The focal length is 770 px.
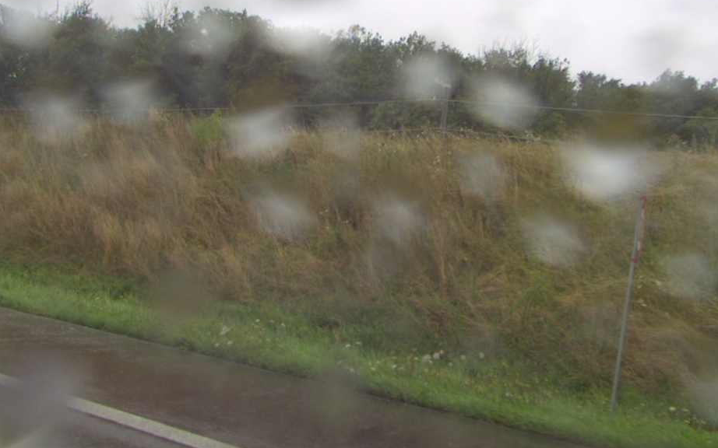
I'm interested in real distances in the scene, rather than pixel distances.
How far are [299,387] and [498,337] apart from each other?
146 inches

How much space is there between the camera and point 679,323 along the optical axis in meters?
11.5

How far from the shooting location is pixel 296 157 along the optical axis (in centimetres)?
1838

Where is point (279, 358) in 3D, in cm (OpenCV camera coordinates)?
(-104, 168, 990)

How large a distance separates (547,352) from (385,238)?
425 centimetres

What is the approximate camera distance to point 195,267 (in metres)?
15.6

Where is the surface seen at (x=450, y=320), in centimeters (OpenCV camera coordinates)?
(149, 152, 1264)

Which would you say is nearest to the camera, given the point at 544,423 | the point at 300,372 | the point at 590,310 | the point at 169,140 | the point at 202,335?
the point at 544,423

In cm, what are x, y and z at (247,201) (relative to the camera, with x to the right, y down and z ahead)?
(-246, -47, 1678)

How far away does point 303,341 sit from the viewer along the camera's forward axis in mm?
12354

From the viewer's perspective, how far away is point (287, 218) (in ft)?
52.7

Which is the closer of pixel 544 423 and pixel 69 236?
pixel 544 423

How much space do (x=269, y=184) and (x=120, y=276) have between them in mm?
3806

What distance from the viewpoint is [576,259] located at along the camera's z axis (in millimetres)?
13456

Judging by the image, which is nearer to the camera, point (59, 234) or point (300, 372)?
point (300, 372)

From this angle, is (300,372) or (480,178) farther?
(480,178)

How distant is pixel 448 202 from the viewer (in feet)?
54.1

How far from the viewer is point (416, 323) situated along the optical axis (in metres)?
12.8

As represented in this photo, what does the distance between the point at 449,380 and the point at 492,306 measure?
338 centimetres

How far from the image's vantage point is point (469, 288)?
12.8 meters

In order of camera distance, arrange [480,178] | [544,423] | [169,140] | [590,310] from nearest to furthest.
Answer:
[544,423], [590,310], [480,178], [169,140]

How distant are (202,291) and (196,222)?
2.58 metres

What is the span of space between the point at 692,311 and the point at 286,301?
22.1ft
